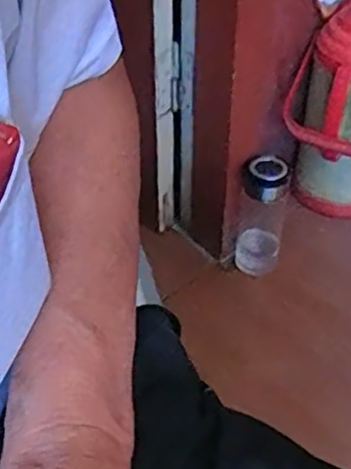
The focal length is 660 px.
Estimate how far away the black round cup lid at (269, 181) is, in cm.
92.7
